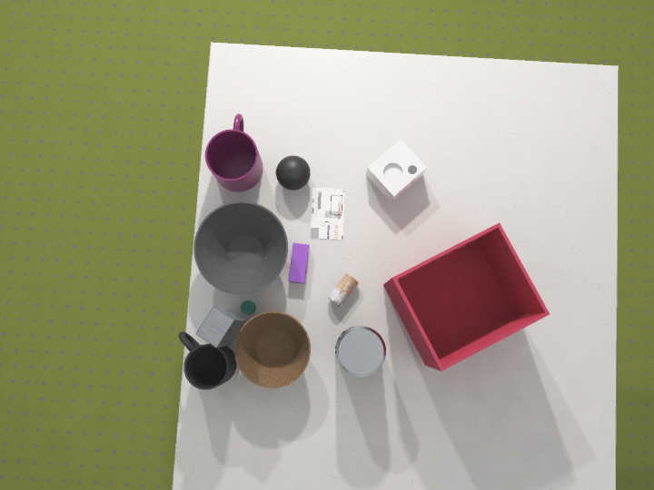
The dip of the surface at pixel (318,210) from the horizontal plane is 0°.
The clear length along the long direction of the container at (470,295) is 6.4in.
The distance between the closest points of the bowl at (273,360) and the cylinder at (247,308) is 0.9in.
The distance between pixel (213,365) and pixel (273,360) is 3.8in.
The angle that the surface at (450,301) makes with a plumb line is 90°.
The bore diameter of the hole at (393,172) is 1.2in.
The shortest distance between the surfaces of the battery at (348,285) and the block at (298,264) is 1.7in.
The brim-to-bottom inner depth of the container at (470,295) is 5.9in.
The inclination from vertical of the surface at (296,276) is 90°.
